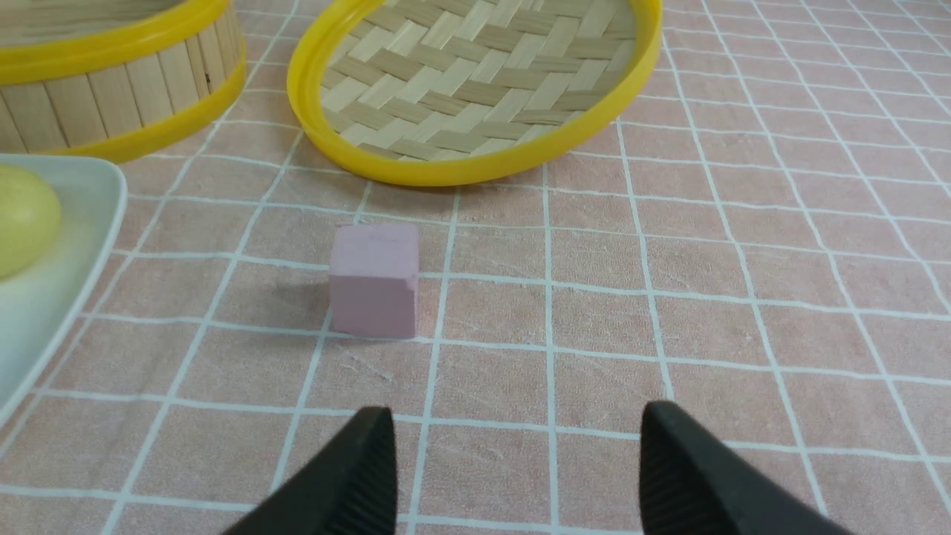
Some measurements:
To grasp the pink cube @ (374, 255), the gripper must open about 3.5 centimeters.
